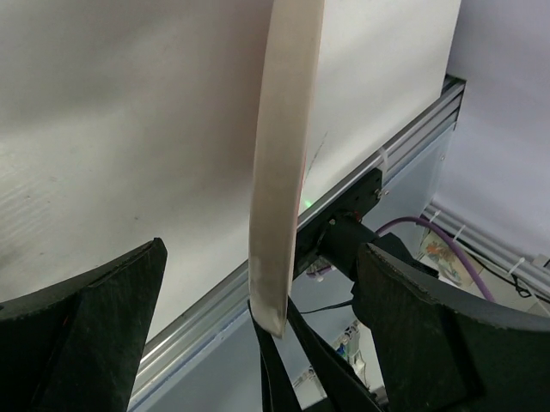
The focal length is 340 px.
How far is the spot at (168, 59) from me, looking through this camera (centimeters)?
19.2 centimeters
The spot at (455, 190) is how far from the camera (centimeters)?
63.0 centimeters
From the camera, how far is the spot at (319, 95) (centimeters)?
29.3 centimeters
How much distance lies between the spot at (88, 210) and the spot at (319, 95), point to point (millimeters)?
204 millimeters
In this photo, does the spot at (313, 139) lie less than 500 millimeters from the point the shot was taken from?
Yes
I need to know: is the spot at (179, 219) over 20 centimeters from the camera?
Yes
